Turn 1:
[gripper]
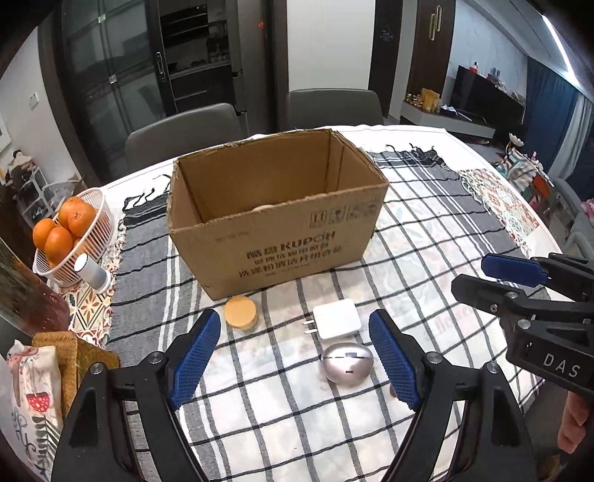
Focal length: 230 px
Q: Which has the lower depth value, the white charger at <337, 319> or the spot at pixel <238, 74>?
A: It looks like the white charger at <337, 319> is nearer.
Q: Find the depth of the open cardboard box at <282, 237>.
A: Close to 23.6 cm.
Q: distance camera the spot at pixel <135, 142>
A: 49.8 cm.
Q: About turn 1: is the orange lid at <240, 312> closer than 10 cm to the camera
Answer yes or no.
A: No.
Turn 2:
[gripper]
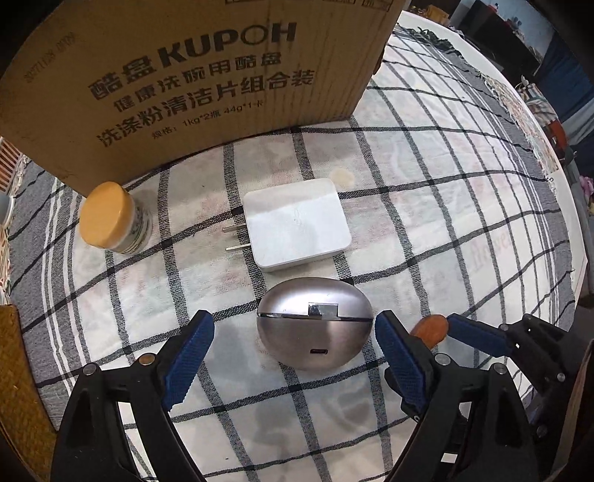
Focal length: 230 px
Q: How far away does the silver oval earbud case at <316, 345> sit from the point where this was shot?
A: Roughly 10.4 cm from the viewpoint.
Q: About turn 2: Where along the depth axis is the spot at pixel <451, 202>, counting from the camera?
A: It's about 16.1 cm away.
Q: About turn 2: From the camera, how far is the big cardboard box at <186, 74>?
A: 7.7 cm or so.
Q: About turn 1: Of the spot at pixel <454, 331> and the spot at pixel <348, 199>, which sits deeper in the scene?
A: The spot at pixel <454, 331>, it's more distant.
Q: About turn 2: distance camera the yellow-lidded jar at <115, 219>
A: Somewhere near 9.6 cm.
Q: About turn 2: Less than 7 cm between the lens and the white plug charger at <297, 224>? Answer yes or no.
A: No.
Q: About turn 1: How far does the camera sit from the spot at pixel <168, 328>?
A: Looks like 27.7 cm.
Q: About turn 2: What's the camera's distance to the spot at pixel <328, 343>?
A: It's 10.4 cm away.
